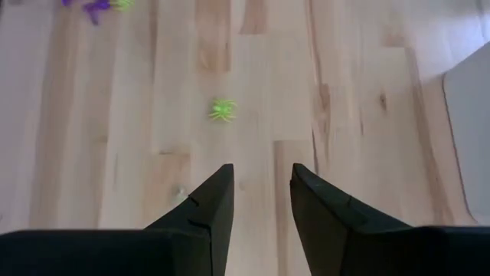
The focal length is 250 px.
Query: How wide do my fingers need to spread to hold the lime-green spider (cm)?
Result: 2.7 centimetres.
